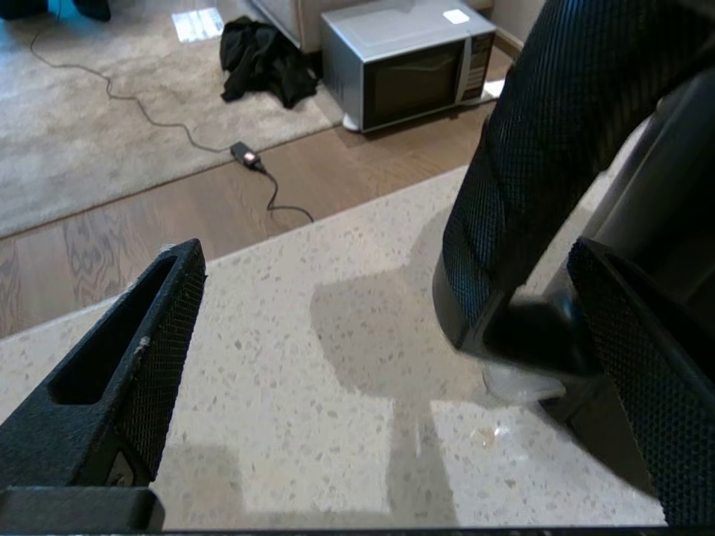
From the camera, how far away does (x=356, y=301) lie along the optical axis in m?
0.245

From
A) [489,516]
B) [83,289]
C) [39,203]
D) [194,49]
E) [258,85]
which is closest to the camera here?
[489,516]

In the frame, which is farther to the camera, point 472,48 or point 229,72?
point 229,72

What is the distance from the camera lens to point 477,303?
132 millimetres

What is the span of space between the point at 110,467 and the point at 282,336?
0.163 meters

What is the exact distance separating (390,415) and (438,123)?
1625 millimetres

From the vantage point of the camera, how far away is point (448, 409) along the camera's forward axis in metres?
0.210

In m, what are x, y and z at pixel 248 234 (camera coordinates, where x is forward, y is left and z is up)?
(1.380, 0.319, 0.096)

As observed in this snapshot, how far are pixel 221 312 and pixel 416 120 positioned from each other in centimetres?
159.3

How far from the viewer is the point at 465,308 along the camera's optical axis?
13.6cm

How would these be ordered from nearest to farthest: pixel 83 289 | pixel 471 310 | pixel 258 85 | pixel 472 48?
pixel 471 310, pixel 83 289, pixel 472 48, pixel 258 85

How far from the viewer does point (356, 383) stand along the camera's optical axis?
0.218 m

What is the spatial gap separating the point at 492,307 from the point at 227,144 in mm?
1607

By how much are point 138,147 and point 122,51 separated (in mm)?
643

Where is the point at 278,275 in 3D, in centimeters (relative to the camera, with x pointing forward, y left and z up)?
(25.6, 4.3, -0.4)

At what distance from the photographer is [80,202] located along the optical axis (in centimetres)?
144.2

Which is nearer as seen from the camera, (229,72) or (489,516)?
(489,516)

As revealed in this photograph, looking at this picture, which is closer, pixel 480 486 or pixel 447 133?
pixel 480 486

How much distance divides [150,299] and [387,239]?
0.186 metres

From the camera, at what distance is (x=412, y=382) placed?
21.8cm

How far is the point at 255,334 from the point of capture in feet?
0.764

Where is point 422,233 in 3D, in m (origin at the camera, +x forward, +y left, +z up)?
(0.273, -0.036, 0.020)

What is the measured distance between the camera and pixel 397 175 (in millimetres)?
1542
